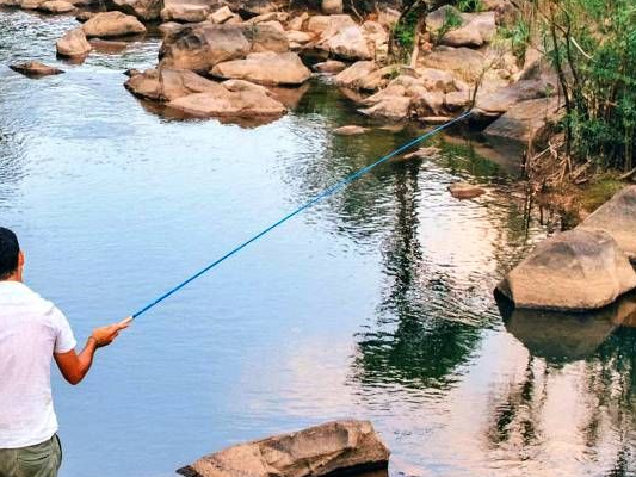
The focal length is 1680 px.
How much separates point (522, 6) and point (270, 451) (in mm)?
12222

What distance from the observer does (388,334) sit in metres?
15.0

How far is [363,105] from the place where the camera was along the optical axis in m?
23.2

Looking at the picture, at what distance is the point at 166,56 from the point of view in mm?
24416

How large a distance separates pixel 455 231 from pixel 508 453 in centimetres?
541

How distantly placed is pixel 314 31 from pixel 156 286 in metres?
12.1

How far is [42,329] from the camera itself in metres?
6.98

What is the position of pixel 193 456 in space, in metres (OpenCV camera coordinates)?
(-0.90, 1.57, 12.23)

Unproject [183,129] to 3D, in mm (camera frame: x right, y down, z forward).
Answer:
(-1737, -1408, 21754)

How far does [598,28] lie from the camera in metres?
18.2

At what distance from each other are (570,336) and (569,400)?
1427mm

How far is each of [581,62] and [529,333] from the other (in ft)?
13.2

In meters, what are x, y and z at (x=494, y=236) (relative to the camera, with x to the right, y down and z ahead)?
(1.76, -0.03, 17.84)

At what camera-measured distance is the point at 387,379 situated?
45.9 feet

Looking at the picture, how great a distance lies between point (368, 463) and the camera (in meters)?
12.0

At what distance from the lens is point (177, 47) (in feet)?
80.4

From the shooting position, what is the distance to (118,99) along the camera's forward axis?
22999 millimetres
